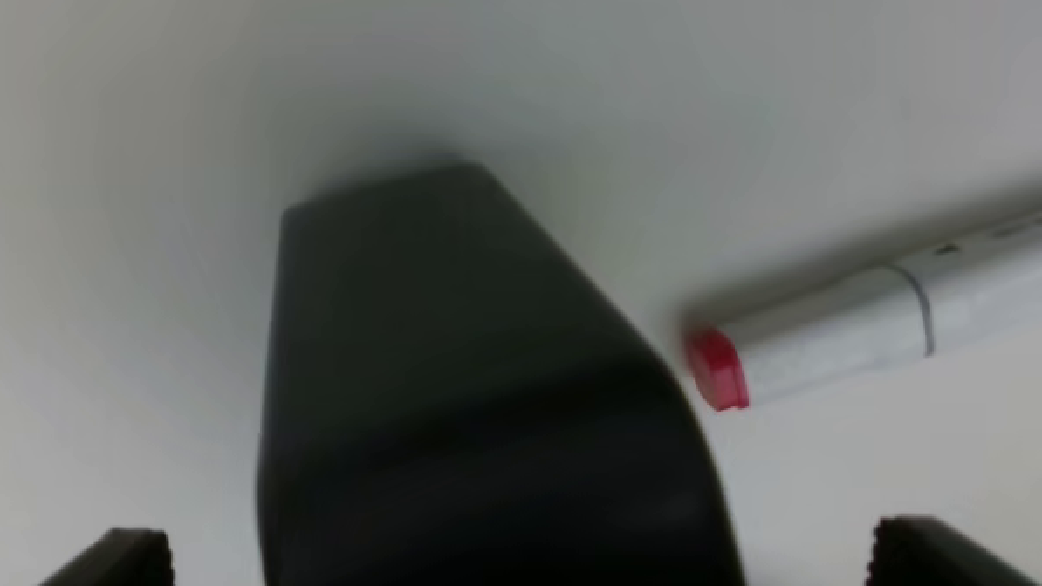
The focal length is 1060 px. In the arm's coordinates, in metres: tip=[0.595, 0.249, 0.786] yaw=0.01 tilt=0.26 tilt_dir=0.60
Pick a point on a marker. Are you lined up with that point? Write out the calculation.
Marker: at (868, 320)
Spot straight below the gripper: (435, 389)
Gap right in the picture ≈ 0.070 m
Gap up in the picture ≈ 0.011 m
Picture right, in the arm's axes = (cos(yaw), sin(yaw)) = (cos(0.01), sin(0.01)) = (1.000, 0.010)
Picture up, in the arm's axes = (-sin(yaw), cos(yaw)) = (-0.010, 1.000)
Move = gap right * picture right + gap up * picture up = 0.070 * (1.000, 0.010) + 0.011 * (-0.010, 1.000) = (0.070, 0.012) m
Goal = tip + move = (0.595, 0.249) + (0.070, 0.012) = (0.665, 0.261) m
Length of the move = sqrt(0.070^2 + 0.012^2) = 0.071 m
Lined up (within 0.02 m)? 0.071 >= 0.02, so no
